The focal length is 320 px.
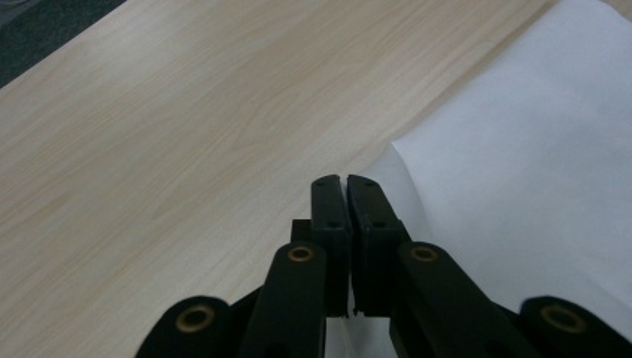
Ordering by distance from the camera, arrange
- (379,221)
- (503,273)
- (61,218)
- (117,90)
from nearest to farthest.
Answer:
1. (379,221)
2. (503,273)
3. (61,218)
4. (117,90)

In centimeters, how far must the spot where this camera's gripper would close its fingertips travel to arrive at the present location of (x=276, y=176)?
12.1

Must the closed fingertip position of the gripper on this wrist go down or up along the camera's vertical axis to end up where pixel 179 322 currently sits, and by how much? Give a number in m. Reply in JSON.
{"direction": "down", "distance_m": 0.017}

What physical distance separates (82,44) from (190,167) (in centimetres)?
14.9

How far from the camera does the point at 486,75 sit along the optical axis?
9.47 inches

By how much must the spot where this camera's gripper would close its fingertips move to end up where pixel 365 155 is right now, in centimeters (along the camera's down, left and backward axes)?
(-2.4, -2.5, -11.5)

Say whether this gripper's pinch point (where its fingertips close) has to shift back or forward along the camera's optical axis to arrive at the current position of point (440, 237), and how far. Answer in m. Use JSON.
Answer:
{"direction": "forward", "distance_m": 0.099}

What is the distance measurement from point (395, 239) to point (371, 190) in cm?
2.4

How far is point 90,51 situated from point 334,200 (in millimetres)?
279

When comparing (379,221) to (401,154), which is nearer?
(379,221)

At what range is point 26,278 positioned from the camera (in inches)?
8.57

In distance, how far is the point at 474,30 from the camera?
0.251 m

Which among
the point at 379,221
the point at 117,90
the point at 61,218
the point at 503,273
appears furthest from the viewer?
the point at 117,90

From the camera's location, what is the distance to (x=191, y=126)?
24.1 cm

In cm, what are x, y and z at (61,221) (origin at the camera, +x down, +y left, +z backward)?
(3.0, 18.0, -22.7)

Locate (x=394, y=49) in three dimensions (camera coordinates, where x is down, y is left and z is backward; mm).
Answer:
(-100, -60, -249)

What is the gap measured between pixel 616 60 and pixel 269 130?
258 millimetres

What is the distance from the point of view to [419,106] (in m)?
0.236

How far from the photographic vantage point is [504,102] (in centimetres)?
23.3

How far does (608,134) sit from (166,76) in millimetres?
323

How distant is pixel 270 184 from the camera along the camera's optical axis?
227 millimetres

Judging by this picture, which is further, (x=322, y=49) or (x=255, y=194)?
(x=322, y=49)

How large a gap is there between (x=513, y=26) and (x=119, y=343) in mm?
361

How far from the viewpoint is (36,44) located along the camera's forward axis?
1.102 metres

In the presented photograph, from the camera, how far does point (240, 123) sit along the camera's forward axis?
24.0cm

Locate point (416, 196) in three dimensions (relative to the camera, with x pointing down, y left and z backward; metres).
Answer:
(0.011, -0.068, -0.220)

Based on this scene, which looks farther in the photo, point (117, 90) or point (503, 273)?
point (117, 90)
